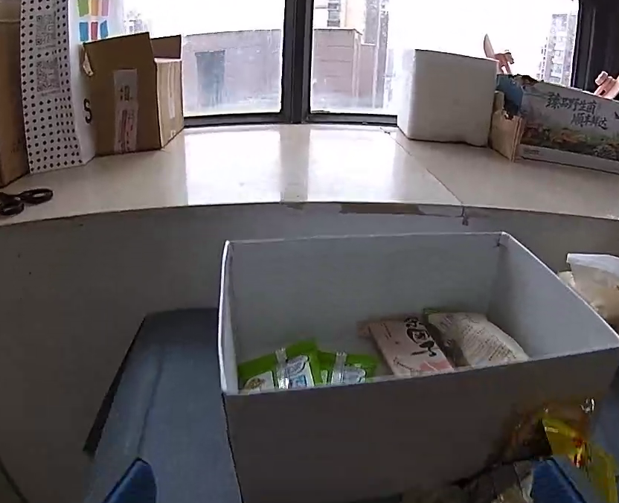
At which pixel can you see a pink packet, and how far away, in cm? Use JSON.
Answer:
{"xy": [405, 344], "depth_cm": 43.1}

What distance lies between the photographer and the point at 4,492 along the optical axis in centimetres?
63.4

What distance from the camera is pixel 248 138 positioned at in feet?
2.717

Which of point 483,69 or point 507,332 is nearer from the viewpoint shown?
point 507,332

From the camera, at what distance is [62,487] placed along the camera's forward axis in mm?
674

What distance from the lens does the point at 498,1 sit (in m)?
0.917

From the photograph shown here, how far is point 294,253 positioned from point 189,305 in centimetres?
17.9

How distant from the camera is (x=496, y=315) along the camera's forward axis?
1.534ft

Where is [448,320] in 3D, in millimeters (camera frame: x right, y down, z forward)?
(143, 69, 452)

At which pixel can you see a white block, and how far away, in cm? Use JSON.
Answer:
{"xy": [446, 94], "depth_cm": 80.7}

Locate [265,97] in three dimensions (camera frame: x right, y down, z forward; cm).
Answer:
(-10.2, -35.2, 100.3)

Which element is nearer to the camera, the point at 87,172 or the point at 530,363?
the point at 530,363

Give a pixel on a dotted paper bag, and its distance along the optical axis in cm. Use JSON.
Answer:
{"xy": [59, 57], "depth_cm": 62.9}

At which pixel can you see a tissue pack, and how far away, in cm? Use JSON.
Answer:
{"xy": [617, 295], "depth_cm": 41.5}

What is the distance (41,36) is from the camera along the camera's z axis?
61.2cm

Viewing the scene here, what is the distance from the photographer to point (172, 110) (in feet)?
2.782

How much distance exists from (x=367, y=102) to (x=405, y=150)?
32.4 cm

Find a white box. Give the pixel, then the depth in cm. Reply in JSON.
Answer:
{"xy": [417, 437], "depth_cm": 27.2}

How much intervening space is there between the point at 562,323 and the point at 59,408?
0.674 m

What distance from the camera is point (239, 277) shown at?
0.432 m

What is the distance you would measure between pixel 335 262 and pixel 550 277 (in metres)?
0.204

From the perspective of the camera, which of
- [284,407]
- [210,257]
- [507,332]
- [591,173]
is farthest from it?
[591,173]

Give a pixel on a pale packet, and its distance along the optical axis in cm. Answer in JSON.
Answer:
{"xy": [476, 338], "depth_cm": 41.2}
